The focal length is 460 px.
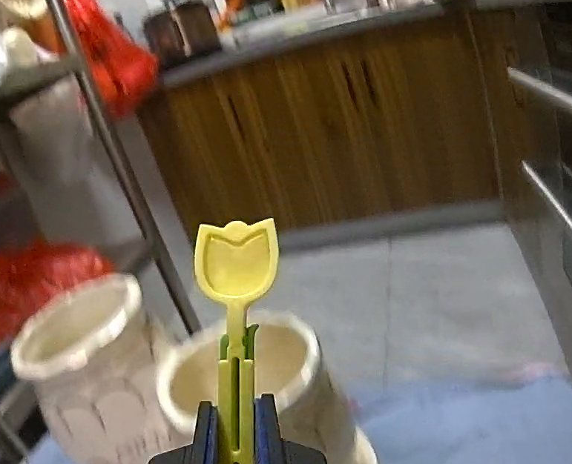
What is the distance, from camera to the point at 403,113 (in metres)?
1.434

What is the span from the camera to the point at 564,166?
0.742m

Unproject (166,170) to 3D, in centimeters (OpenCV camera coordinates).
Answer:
(-45.2, -24.6, 170.9)

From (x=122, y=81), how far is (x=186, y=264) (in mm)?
781

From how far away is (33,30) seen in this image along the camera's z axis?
106.8 centimetres

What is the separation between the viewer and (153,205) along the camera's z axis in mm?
1645

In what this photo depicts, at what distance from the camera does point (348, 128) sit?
1.499 m

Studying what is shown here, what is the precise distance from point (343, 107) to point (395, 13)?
365 millimetres

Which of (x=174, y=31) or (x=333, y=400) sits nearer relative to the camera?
(x=333, y=400)

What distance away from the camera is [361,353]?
114.3cm

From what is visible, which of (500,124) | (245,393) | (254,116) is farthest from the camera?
(254,116)

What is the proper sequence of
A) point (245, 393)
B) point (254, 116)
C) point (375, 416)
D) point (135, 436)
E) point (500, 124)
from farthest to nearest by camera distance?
point (254, 116) > point (500, 124) > point (375, 416) > point (135, 436) > point (245, 393)

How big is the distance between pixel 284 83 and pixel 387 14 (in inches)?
16.30

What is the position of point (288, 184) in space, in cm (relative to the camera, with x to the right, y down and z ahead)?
(1.2, -17.2, 163.5)

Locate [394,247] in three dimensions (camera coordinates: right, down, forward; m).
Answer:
(0.382, 0.050, 1.586)

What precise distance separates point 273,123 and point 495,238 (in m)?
0.848

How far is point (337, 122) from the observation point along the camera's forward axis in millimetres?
1498

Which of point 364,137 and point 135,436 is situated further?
point 364,137

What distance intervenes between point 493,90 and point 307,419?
1.312 m

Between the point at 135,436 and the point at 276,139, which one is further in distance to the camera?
the point at 276,139

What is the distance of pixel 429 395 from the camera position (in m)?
0.297

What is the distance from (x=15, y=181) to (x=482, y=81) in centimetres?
134.7

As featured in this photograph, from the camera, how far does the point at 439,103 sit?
139.4 cm
